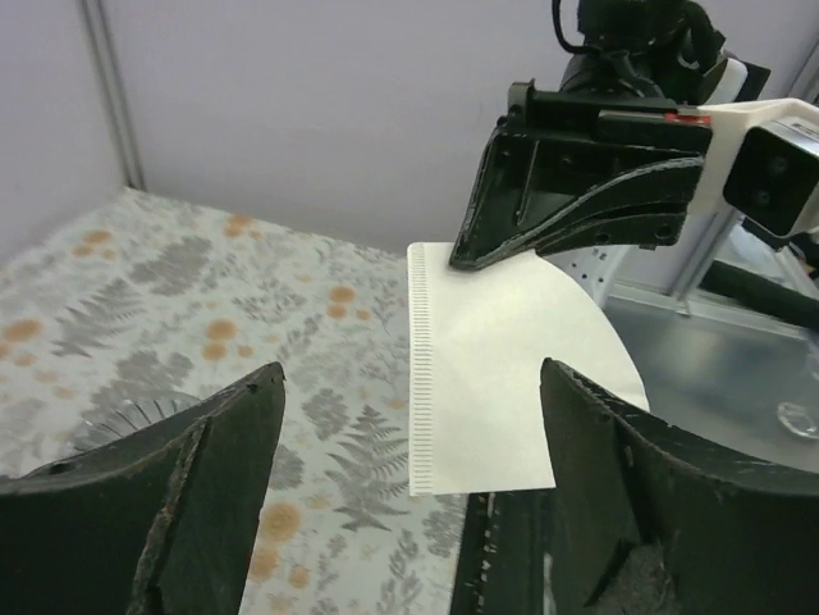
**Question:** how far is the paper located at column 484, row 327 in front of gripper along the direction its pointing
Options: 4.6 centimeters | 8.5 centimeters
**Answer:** 4.6 centimeters

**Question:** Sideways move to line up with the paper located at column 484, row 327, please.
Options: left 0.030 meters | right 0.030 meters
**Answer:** right 0.030 meters

